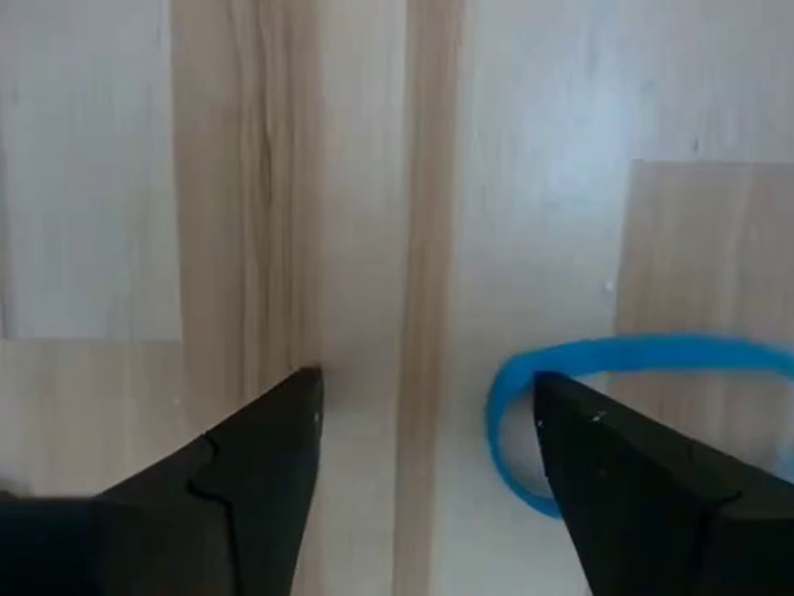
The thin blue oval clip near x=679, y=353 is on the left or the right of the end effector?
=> Right.
